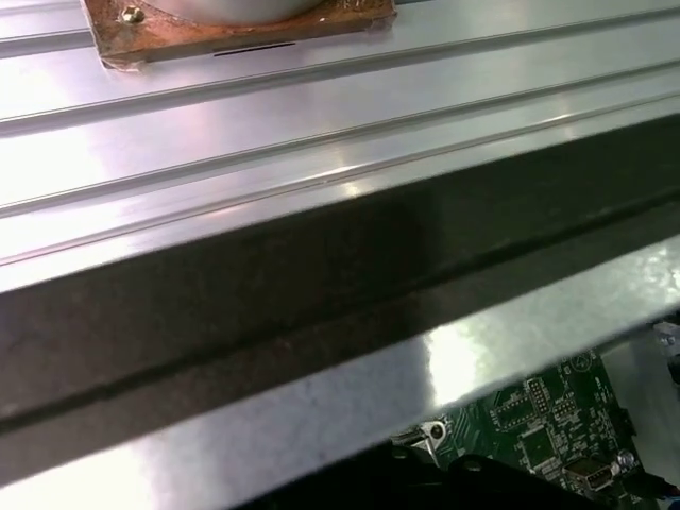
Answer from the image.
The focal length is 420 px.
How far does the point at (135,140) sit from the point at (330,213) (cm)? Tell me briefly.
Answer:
About 20.0 centimetres.
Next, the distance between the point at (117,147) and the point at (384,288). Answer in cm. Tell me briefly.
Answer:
20.4 centimetres
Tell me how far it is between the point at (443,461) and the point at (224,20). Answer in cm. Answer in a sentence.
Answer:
That's roughly 23.2 centimetres.
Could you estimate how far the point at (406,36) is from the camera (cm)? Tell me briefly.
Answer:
Estimated at 24.2 centimetres.
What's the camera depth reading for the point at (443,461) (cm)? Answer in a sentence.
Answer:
It's about 18.1 centimetres away.
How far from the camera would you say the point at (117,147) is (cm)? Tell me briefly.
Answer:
Maybe 19.7 centimetres.
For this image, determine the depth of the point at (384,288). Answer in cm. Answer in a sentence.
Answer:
The depth is 3.3 centimetres.
